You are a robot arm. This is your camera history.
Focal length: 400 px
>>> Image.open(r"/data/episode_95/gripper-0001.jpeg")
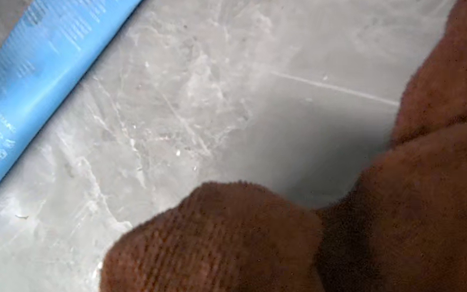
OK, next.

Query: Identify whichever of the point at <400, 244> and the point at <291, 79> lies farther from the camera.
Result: That would be the point at <291, 79>.
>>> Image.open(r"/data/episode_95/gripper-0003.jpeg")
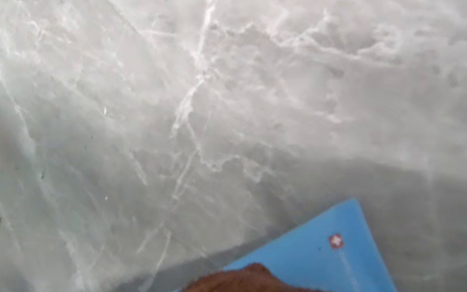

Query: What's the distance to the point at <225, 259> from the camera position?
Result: I'd estimate 13.6 cm.
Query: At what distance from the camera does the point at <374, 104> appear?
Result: Somewhere near 12.7 cm.
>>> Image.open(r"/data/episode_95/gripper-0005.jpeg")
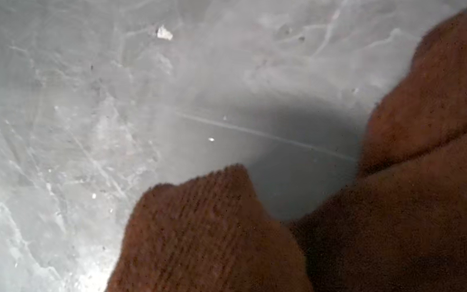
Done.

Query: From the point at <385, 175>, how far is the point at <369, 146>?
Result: Straight line: 0.9 cm.
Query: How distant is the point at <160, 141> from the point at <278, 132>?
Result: Looks like 4.0 cm.
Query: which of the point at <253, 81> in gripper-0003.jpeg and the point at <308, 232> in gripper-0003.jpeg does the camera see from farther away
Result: That would be the point at <253, 81> in gripper-0003.jpeg.
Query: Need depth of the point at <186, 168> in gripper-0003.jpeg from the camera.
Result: 14.2 cm from the camera.
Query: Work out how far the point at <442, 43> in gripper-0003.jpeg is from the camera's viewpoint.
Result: The depth is 12.4 cm.
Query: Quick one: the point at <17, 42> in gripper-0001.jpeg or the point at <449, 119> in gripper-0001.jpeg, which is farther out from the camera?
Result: The more distant is the point at <17, 42> in gripper-0001.jpeg.
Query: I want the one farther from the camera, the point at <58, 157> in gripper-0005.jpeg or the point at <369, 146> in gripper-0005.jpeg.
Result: The point at <58, 157> in gripper-0005.jpeg lies farther out.
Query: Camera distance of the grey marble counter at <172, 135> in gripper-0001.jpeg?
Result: Estimated at 15.1 cm.
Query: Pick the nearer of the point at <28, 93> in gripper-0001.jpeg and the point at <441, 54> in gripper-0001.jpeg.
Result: Pretty sure it's the point at <441, 54> in gripper-0001.jpeg.
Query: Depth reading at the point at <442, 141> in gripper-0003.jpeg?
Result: 12.1 cm.
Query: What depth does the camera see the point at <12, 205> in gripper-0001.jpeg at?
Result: Around 17.4 cm.
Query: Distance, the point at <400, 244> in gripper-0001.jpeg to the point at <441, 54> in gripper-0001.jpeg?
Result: My estimate is 4.7 cm.
